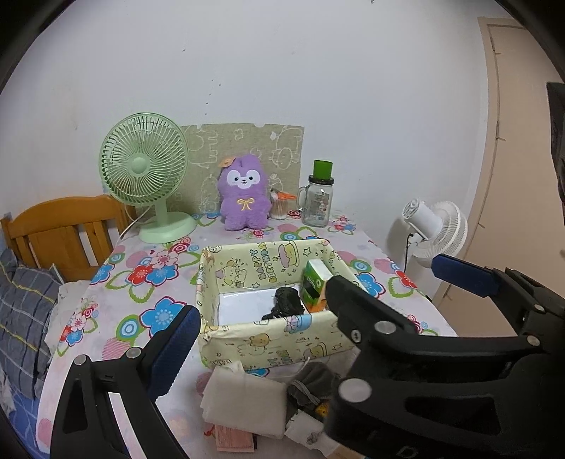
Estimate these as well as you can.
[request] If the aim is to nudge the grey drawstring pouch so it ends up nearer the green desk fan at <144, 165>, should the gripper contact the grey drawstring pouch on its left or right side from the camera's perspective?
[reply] Right
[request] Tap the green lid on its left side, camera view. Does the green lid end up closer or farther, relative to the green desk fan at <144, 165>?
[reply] Farther
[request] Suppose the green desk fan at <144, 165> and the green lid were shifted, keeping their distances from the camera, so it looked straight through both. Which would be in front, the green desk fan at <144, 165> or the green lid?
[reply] The green desk fan
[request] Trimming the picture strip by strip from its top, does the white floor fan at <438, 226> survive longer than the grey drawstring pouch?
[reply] No
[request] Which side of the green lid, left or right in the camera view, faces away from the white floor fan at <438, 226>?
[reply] Left
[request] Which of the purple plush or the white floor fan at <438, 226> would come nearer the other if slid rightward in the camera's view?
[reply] The purple plush
